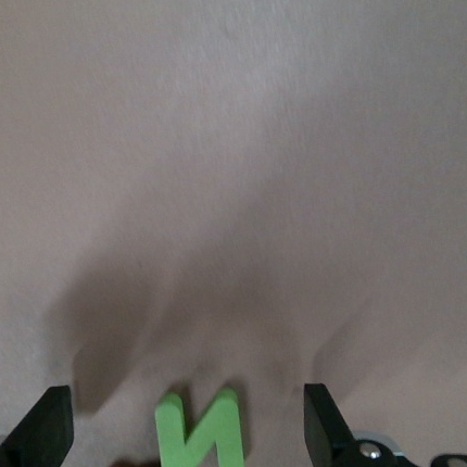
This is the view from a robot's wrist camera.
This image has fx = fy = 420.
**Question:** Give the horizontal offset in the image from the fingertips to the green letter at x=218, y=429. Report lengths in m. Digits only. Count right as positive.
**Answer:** 0.012

